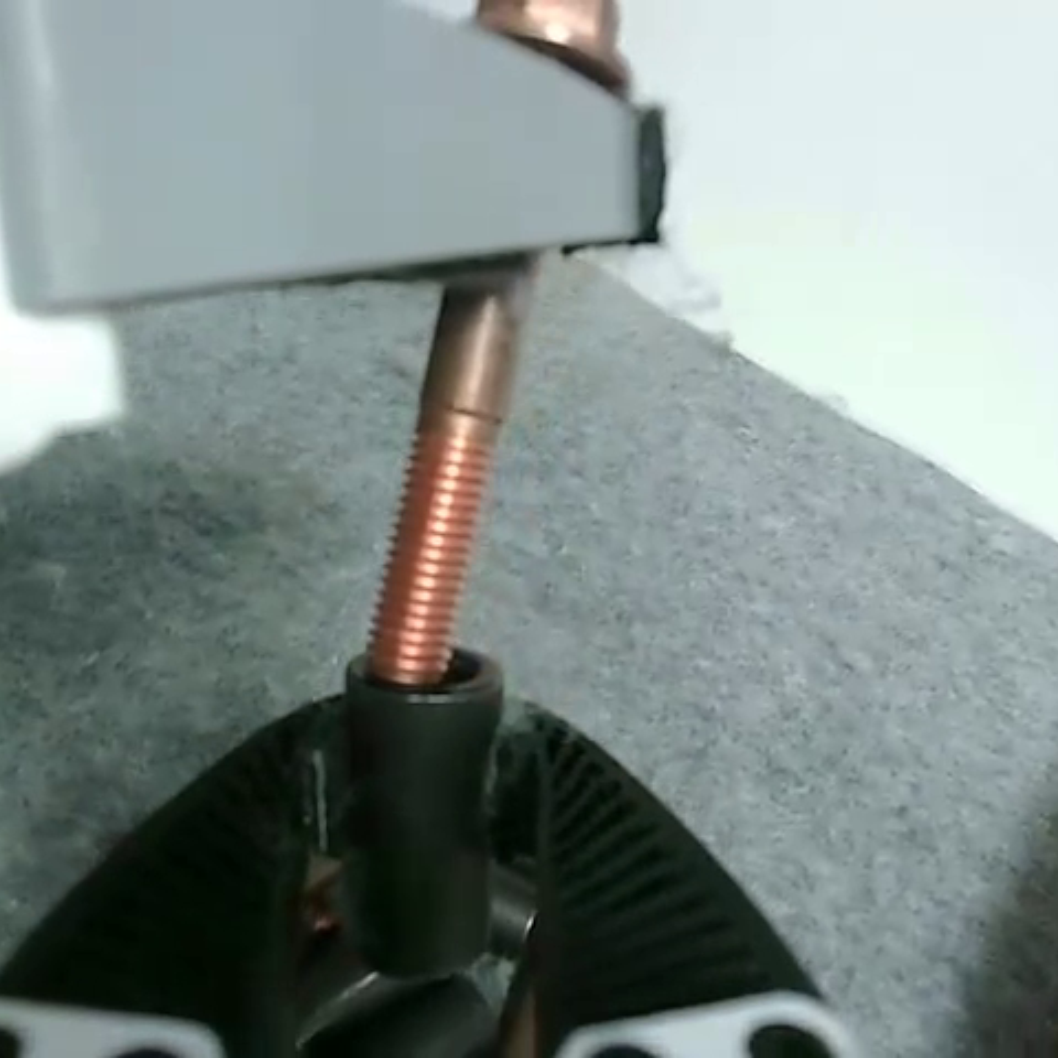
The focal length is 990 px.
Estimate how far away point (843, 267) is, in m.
0.453
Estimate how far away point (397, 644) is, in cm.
11.1
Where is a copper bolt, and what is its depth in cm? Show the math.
Pixel: (466, 391)
Opposite edges: (405, 684), (490, 277)
Size in pixels = sqrt((490 - 405)^2 + (684 - 277)^2) = 416 px
Actual size ≈ 4.6 cm
Distance from the camera = focal length * actual size / size in pixels = 990 * 4.6 / 416 = 10.9 cm
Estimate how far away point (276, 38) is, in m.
0.063
